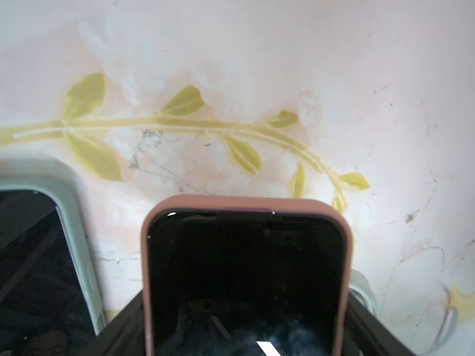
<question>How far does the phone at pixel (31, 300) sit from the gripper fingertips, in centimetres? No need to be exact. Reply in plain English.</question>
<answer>The distance separating the phone at pixel (31, 300) from the fingertips is 12 cm.</answer>
